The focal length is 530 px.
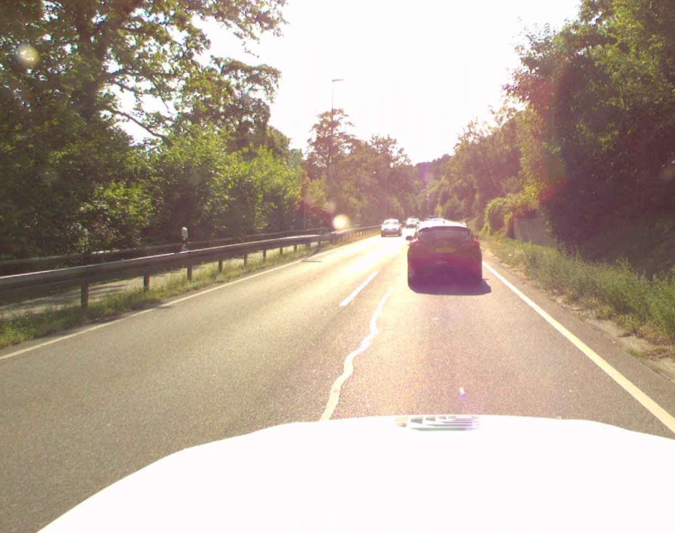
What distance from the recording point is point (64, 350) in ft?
23.5

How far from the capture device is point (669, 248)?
34.2 ft

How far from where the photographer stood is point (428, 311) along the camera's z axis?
8665 mm

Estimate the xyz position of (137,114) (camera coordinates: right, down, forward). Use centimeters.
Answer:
(-1001, -786, 2920)

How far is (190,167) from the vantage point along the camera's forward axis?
72.7 ft

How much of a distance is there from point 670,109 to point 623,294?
17.5ft

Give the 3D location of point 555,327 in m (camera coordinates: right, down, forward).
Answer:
(2.98, 0.83, 6.93)

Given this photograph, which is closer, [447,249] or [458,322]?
[458,322]

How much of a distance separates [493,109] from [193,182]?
43617 mm

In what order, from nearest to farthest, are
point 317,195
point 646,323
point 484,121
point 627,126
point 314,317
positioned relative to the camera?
point 646,323, point 314,317, point 627,126, point 317,195, point 484,121

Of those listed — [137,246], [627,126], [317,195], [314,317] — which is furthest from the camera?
[317,195]

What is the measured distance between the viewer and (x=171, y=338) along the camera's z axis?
7.46 m

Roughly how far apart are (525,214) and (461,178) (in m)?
31.3

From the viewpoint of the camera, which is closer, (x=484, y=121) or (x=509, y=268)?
(x=509, y=268)

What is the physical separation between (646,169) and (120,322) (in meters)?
13.3

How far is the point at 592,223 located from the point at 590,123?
4.07 metres

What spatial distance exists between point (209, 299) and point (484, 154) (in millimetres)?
47148

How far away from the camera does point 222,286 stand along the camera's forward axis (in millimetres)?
13278

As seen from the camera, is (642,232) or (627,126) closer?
(642,232)

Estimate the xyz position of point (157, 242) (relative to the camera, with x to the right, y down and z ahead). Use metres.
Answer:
(-5.81, -0.87, 19.30)

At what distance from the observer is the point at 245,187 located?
86.1ft

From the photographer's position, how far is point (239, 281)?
14173 mm

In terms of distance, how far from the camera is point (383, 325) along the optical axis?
306 inches
